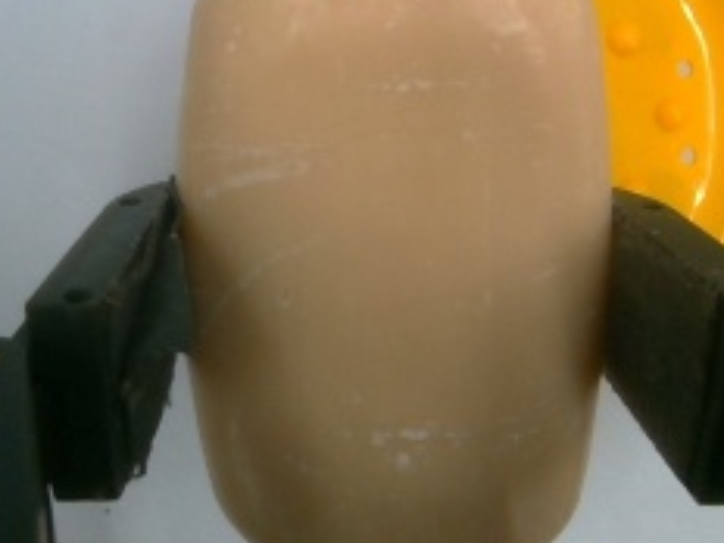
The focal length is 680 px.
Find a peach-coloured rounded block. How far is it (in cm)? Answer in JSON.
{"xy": [391, 216], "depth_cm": 7.3}
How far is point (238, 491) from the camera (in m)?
0.086
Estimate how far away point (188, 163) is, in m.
0.081
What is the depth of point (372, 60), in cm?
7.0
